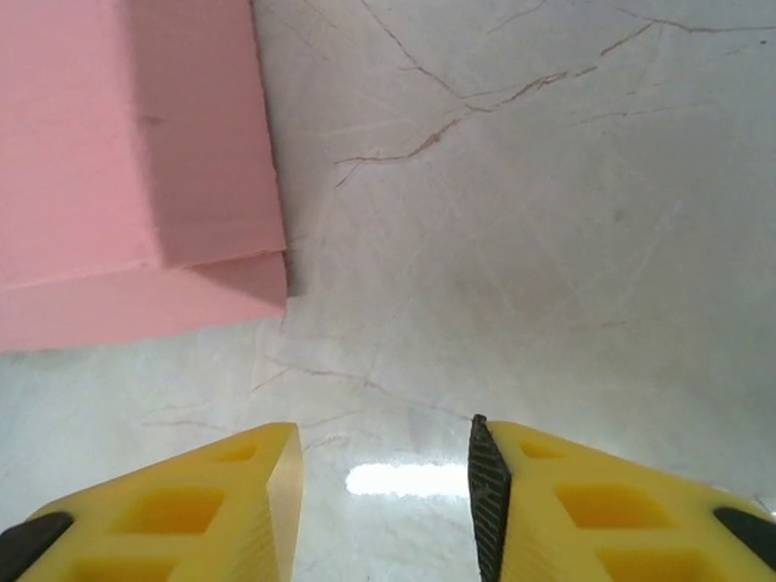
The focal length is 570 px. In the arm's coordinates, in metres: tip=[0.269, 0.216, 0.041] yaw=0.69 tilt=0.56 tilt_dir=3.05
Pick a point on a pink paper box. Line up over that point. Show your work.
Pink paper box: at (100, 199)
Going straight down, the gripper lands at: (449, 387)
Gap right in the image ~ -0.051 m
Gap up in the image ~ 0.042 m
Image right, in the arm's axes = (cos(yaw), sin(yaw)) = (cos(0.69), sin(0.69)) = (0.771, 0.637)
Image up, in the arm's axes = (-sin(yaw), cos(yaw)) = (-0.637, 0.771)
Move = gap right * image right + gap up * image up = -0.051 * (0.771, 0.637) + 0.042 * (-0.637, 0.771) = (-0.066, 0.000) m
Goal = tip + move = (0.269, 0.216) + (-0.066, 0.000) = (0.203, 0.216) m
Length of the move = sqrt((-0.066)**2 + 0.000**2) = 0.066 m
Lined up to begin with (within 0.02 m)? 0.066 >= 0.02, so no
